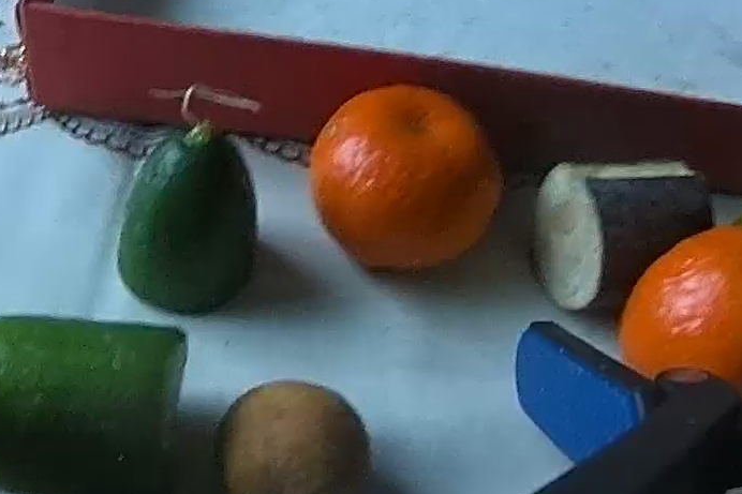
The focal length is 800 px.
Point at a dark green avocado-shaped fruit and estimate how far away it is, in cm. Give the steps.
Position in the image: (189, 226)
Endpoints: (123, 209), (256, 229)
Span in pixels = √((256 - 123)² + (229 - 209)²) = 134 px
Actual span ≈ 2.9 cm
Distance from the camera = focal length × actual span / span in pixels = 800 × 2.9 / 134 = 17.3 cm
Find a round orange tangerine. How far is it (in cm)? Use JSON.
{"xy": [406, 175], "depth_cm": 17.1}
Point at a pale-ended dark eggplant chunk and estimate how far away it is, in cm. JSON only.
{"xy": [621, 231], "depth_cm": 15.9}
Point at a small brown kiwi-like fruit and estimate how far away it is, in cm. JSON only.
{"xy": [296, 453], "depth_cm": 12.6}
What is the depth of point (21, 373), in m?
0.122
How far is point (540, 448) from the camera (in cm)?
14.8
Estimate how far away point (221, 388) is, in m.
0.159
